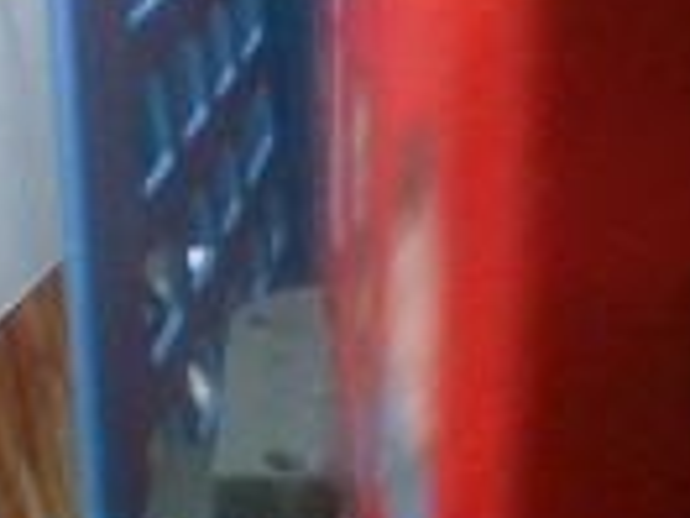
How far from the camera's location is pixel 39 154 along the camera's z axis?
0.577ft

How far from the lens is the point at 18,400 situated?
16.9cm

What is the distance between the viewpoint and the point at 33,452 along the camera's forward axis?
0.570 feet

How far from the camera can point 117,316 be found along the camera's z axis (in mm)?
96
